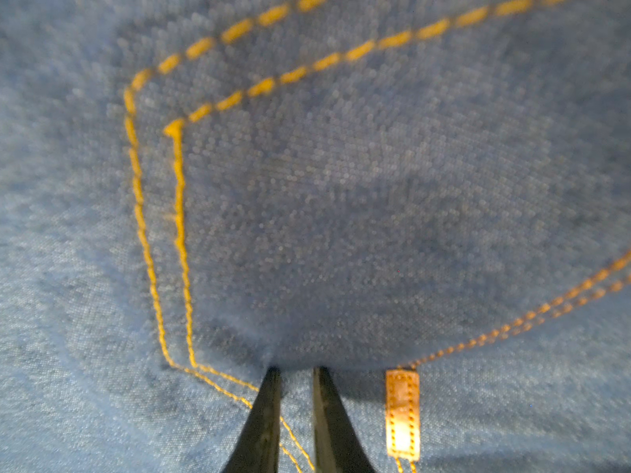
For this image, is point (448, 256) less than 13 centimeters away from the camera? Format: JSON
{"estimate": true}
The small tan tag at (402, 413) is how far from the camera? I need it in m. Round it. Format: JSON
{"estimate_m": 0.10}
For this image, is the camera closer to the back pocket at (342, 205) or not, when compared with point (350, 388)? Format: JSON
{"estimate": true}
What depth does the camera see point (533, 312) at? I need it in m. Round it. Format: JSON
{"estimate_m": 0.08}
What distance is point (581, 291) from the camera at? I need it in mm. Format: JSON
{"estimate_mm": 74}
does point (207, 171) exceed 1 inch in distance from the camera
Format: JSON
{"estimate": true}
